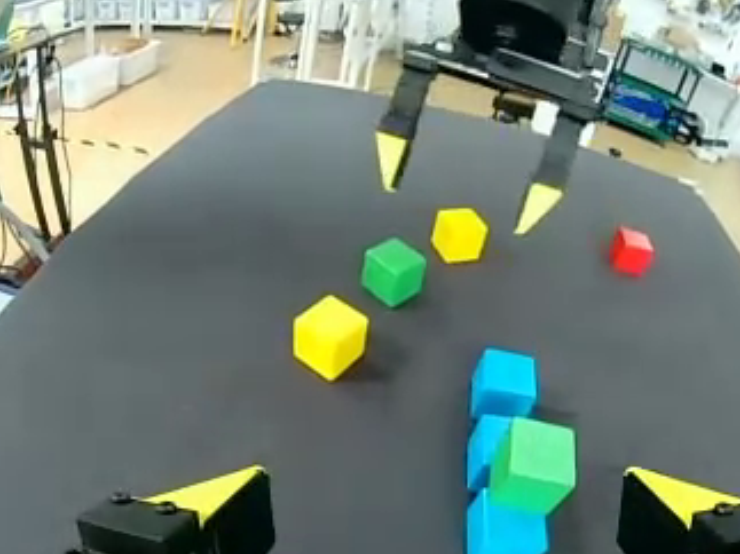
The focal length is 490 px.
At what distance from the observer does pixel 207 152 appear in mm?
471

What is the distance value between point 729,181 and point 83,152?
4.419m

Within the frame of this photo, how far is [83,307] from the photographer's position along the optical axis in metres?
0.290

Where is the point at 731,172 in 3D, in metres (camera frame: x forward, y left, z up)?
(3.301, -3.096, 0.987)

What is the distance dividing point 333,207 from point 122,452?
0.267 metres

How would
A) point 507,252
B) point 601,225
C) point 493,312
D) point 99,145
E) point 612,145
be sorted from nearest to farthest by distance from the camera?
point 493,312 < point 507,252 < point 601,225 < point 99,145 < point 612,145

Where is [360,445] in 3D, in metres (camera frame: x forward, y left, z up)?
(0.242, 0.007, -0.087)

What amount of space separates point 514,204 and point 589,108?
198 millimetres

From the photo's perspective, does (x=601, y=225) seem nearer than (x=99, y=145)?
Yes

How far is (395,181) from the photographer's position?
32.2 centimetres

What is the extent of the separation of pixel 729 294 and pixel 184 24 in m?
4.951

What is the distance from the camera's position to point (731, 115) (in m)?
3.419

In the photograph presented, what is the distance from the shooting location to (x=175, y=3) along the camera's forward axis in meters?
3.938

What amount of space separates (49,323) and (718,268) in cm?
62.9

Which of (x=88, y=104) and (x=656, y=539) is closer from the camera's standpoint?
(x=656, y=539)

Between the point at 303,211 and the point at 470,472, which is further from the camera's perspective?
the point at 303,211

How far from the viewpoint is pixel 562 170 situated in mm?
287

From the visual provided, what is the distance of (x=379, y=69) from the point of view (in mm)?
3486

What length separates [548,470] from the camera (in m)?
0.175

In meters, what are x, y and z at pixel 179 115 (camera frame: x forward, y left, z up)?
(2.431, 1.074, 0.883)

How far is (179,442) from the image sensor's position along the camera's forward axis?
0.229 metres

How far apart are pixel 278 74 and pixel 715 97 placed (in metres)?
3.765

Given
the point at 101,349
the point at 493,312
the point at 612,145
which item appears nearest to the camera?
the point at 101,349
